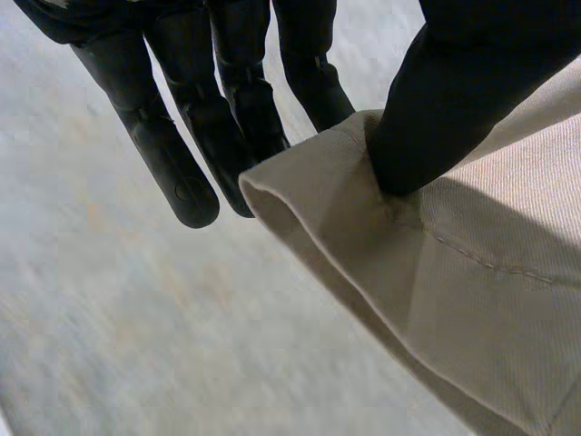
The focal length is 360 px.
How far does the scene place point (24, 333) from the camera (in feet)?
1.63

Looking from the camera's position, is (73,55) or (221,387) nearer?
(221,387)

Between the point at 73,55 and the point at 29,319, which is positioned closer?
the point at 29,319

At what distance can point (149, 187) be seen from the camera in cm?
55.6

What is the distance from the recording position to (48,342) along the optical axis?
0.50 m

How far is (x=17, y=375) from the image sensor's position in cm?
48.5

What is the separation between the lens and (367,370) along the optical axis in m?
0.53

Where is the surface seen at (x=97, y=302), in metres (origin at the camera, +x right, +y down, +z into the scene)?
(-0.281, 0.119, 0.513)

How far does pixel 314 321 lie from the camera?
0.54m

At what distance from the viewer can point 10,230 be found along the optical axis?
0.52 m

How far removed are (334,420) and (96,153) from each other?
54.2 cm

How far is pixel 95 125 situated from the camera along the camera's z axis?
57.1 centimetres

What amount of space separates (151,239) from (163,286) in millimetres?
74

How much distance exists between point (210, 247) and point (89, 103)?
0.31m

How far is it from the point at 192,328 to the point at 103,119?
0.36m

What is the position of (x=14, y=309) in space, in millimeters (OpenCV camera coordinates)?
(-394, 125, 502)

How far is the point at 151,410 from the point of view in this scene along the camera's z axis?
1.611ft

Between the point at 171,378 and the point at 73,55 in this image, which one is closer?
the point at 171,378

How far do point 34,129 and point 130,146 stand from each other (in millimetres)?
151

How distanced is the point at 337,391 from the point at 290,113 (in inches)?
17.55

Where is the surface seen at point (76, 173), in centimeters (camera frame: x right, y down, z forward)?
(-33.5, -7.5, 55.1)
